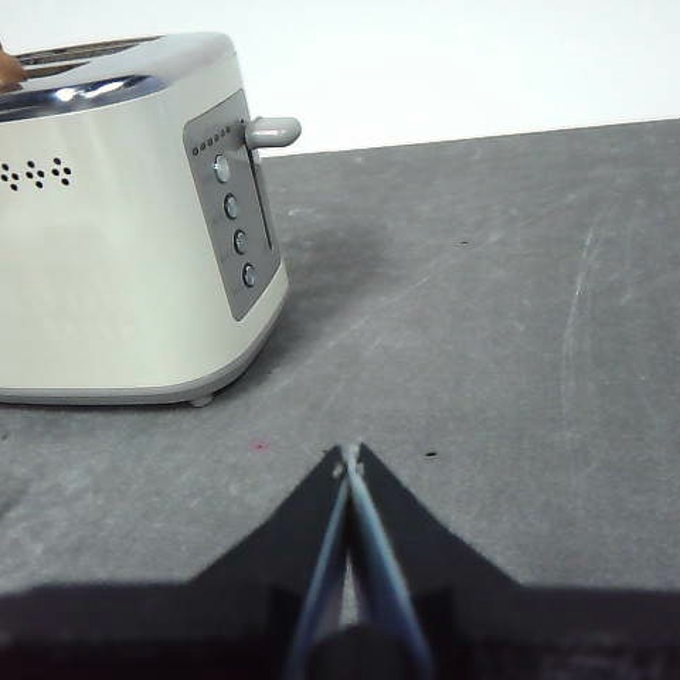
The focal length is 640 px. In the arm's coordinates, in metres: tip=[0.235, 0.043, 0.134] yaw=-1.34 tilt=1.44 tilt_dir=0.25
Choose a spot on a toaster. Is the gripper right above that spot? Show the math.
Toaster: at (70, 228)
Spot straight below the gripper: below the picture
Error right in the picture ≈ -0.135 m
Error up in the picture ≈ 0.195 m
Picture right, in the arm's axes = (cos(yaw), sin(yaw)) = (cos(-1.34), sin(-1.34)) = (0.229, -0.973)
Picture up, in the arm's axes = (-sin(yaw), cos(yaw)) = (0.973, 0.229)
Move = error right × picture right + error up × picture up = -0.135 × (0.229, -0.973) + 0.195 × (0.973, 0.229) = (0.159, 0.176) m
New position = tip + move = (0.235, 0.043) + (0.159, 0.176) = (0.394, 0.219) m
Distance to move = √(0.159² + 0.176²) = 0.237 m
Lined up (within 0.02 m)? 0.237 ≥ 0.02, so no
